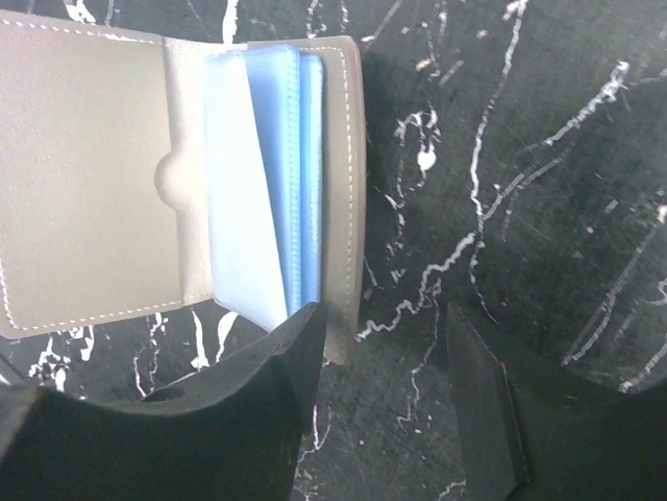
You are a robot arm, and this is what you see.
Horizontal alignment with the card holder @ (81, 104) requires moving which way, left or right?
Left
